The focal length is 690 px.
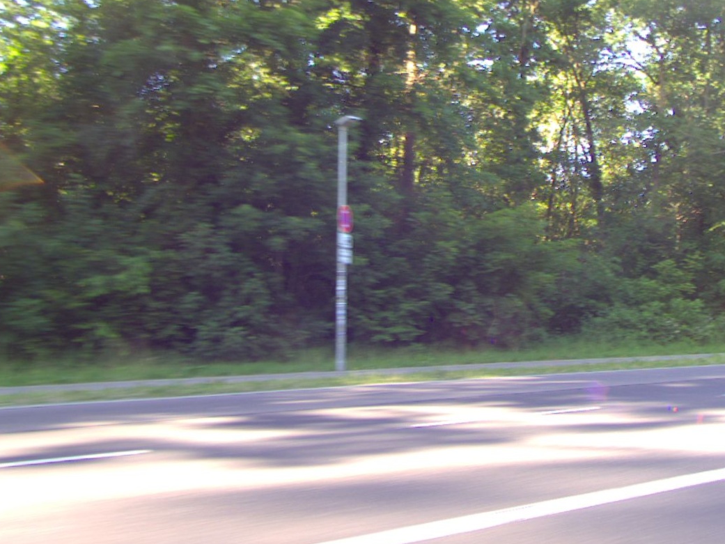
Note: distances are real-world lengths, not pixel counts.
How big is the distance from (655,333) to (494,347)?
7.08 m

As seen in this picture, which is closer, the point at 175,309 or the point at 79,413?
the point at 79,413

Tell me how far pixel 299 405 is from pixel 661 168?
22.2 metres

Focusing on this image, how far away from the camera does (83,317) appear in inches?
571

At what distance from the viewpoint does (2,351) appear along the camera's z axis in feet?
44.8

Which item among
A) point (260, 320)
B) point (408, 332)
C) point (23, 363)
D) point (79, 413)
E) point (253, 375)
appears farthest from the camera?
point (408, 332)

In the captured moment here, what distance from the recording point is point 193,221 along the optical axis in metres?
15.7

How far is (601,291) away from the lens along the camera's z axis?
936 inches

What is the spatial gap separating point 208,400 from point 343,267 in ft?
28.4

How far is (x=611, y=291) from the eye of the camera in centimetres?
2354

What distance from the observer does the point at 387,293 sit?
18346mm

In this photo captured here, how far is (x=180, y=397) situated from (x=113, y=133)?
9938 mm

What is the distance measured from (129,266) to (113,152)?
4198mm

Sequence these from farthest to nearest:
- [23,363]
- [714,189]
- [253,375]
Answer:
1. [714,189]
2. [23,363]
3. [253,375]

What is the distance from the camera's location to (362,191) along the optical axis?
17.3m

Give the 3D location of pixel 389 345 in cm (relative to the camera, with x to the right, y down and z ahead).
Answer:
(72, 187, 1813)

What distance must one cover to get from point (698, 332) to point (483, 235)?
951 cm

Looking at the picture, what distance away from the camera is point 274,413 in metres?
8.34

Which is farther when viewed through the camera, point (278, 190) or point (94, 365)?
point (278, 190)

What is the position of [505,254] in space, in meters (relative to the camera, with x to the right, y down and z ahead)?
(3.89, -0.46, 18.70)

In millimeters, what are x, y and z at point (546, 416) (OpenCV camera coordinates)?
(2218, 1679, 8244)

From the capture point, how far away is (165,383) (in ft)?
35.4
